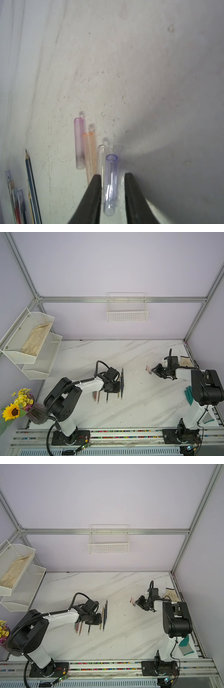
Before approaching the violet cap seen at (109, 196), how far must I move horizontally and vertically to be lined up?
[1] 0.002 m left, 0.021 m up
[2] 0.002 m left, 0.021 m down
[2] 0.002 m left, 0.021 m down
